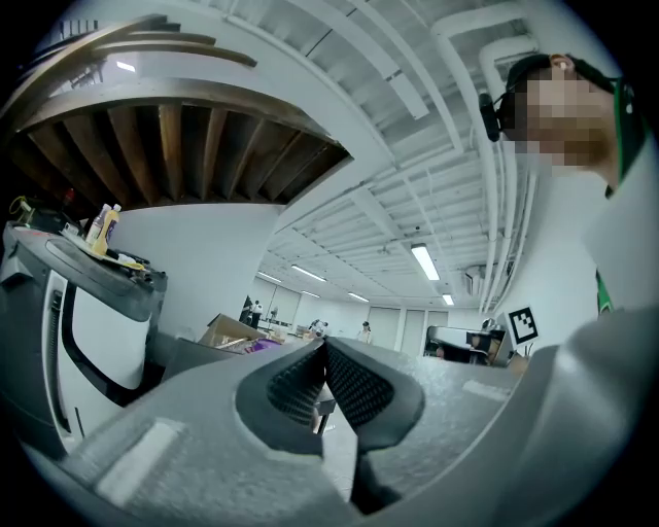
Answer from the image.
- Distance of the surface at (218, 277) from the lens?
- 5.1 feet
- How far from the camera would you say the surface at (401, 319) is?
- 16.4 feet
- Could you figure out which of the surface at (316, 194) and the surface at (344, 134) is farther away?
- the surface at (316, 194)
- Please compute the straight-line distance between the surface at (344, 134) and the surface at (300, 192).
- 3.5 feet
